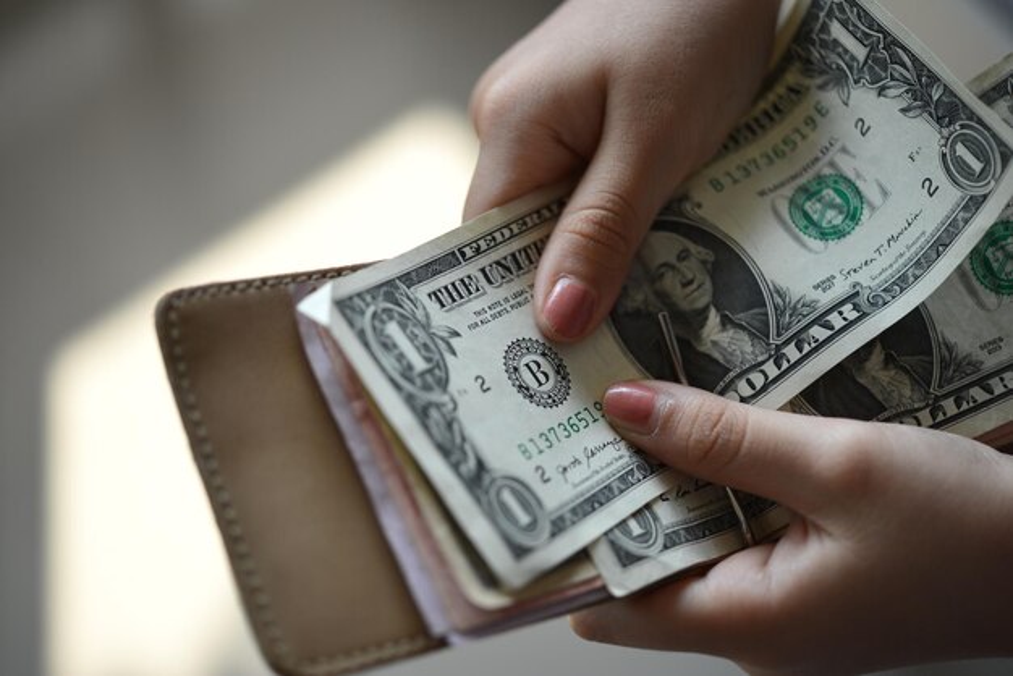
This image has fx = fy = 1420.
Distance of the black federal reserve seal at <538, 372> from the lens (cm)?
27.6 cm
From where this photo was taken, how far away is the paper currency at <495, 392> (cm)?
27.0 cm
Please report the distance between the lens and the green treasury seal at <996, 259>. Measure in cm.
30.3 cm
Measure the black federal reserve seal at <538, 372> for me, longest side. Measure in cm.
1.5 cm
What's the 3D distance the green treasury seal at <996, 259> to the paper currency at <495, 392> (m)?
0.114 m
